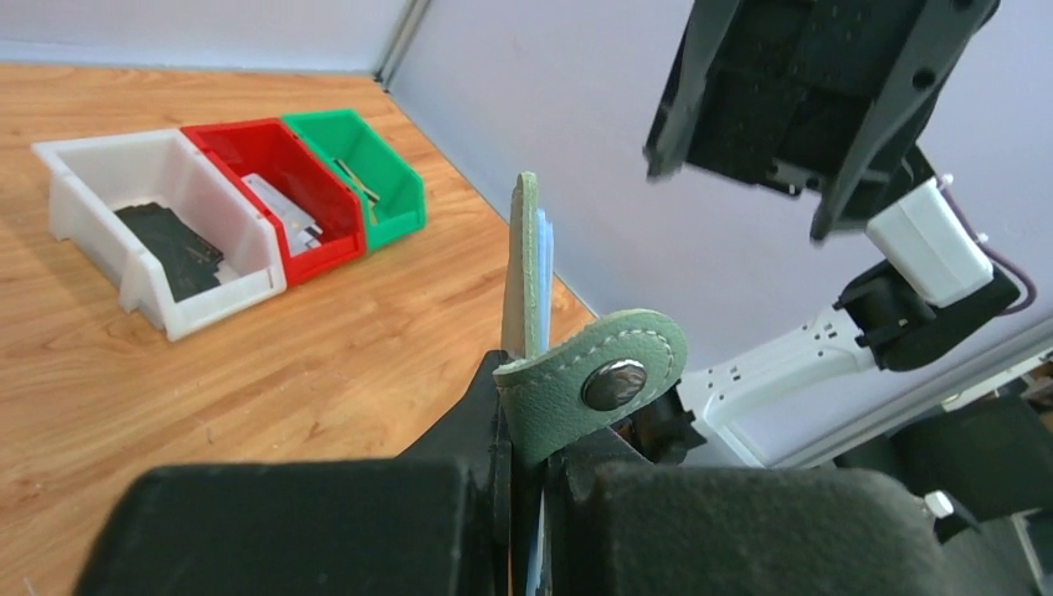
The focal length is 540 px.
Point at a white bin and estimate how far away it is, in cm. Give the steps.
Position in the image: (122, 170)
Opposite edges: (102, 271), (212, 166)
Size in the image = √((212 - 102)² + (271 - 166)²) = 152 px
Actual size ≈ 13.3 cm
Distance from the camera = focal length × actual size / size in the image = 540 × 13.3 / 152 = 47.2 cm
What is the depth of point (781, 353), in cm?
57.8
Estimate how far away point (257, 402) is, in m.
0.480
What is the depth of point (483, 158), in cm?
99.7
